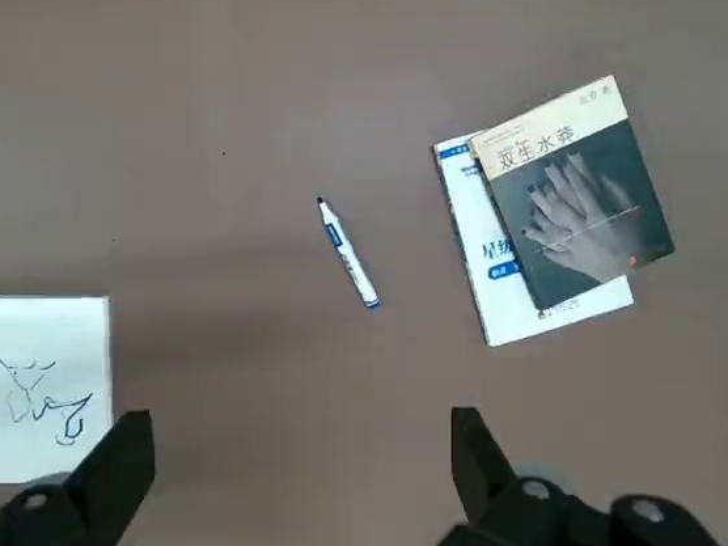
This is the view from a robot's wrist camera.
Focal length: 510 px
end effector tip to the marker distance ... 406 mm
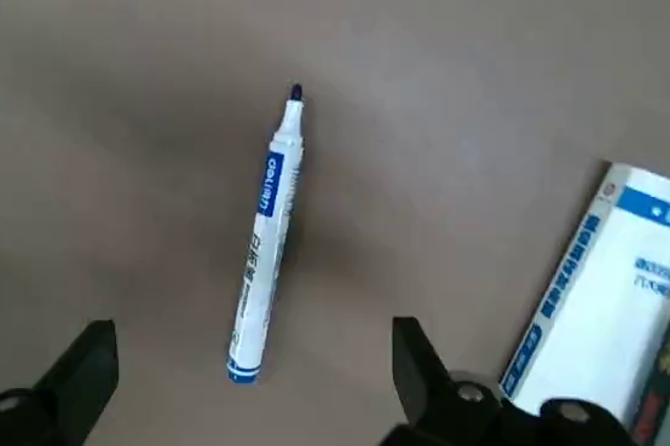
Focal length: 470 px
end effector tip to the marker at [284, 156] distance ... 71 mm
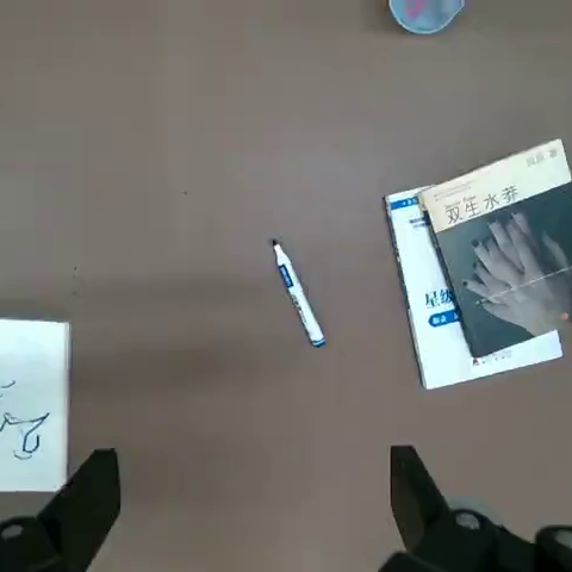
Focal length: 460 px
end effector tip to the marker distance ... 386 mm
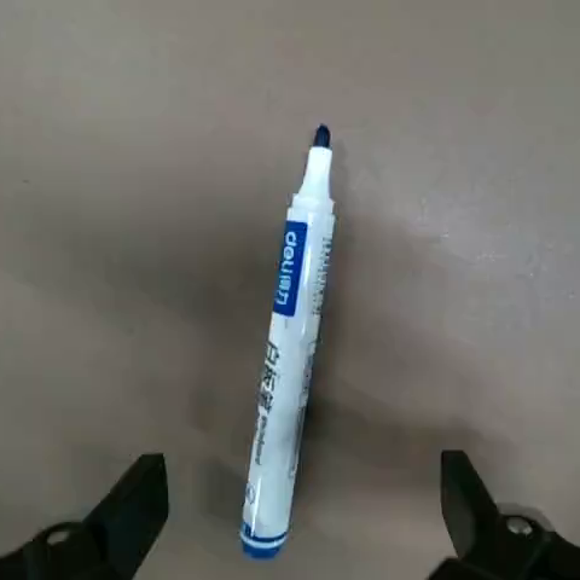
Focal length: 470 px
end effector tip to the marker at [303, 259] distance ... 67 mm
